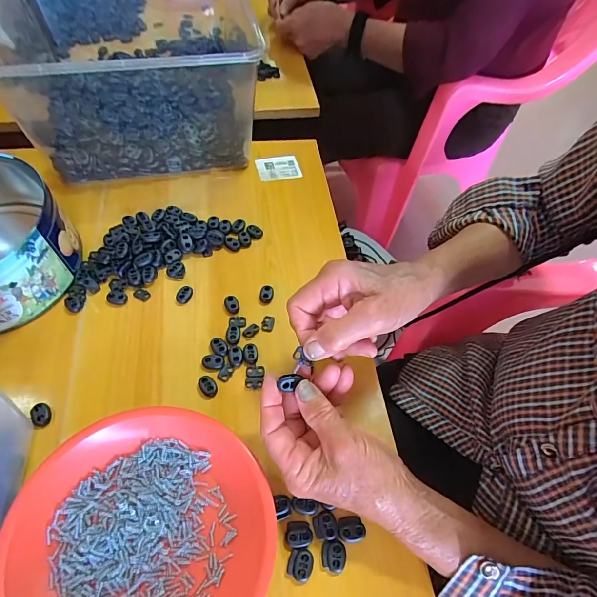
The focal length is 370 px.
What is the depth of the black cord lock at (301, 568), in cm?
28.9
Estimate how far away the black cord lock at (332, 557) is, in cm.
29.2
